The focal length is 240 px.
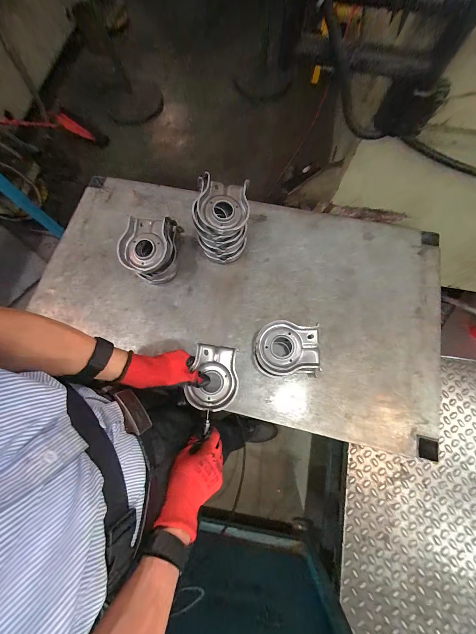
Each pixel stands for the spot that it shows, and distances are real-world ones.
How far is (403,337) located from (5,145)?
2.221m

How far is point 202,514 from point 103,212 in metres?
1.205

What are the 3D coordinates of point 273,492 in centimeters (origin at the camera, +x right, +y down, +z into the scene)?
(16.2, 79.3, 106.4)

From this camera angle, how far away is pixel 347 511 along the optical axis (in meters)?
0.790

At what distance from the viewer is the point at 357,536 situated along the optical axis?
76.6 centimetres

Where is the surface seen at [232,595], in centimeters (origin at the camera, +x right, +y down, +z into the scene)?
(-1.5, 78.5, 66.2)

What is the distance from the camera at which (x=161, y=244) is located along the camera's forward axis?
504mm

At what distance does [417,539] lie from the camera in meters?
0.762

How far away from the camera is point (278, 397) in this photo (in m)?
0.469

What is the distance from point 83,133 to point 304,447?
241.1cm

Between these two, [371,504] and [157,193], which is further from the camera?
[371,504]

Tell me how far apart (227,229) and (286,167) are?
3.262ft

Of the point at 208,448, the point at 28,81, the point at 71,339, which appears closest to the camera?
the point at 71,339

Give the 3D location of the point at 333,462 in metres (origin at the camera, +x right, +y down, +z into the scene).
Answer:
(0.416, 0.636, 1.026)

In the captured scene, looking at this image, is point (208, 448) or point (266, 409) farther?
point (266, 409)

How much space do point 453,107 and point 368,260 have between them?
10.50 inches

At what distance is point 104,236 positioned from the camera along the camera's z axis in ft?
1.969

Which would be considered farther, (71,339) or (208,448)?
(208,448)

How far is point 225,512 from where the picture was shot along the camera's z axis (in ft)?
3.329

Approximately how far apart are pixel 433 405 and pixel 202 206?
0.600 meters

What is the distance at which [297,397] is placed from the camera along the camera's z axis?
469 mm

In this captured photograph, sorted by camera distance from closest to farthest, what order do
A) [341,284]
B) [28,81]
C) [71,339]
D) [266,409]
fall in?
1. [71,339]
2. [266,409]
3. [341,284]
4. [28,81]

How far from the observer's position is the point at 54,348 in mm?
298
